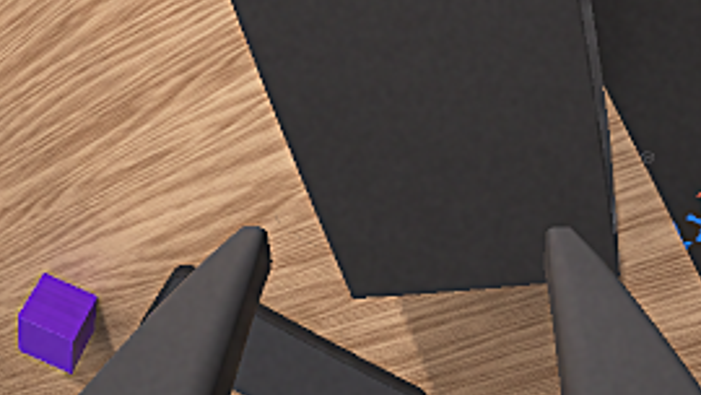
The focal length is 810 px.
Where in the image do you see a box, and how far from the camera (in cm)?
(434,63), 19.5 cm

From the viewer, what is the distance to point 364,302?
378 millimetres

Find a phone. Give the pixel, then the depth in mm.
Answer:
(318,380), 412 mm

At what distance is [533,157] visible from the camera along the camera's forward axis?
8.13 inches

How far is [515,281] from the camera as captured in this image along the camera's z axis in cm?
23.6

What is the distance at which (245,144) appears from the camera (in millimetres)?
331

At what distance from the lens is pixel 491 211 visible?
221mm

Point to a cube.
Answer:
[55, 323]

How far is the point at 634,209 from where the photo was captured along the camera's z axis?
0.31 meters

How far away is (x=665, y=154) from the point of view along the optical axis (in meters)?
0.29

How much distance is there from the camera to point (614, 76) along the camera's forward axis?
27.6 cm
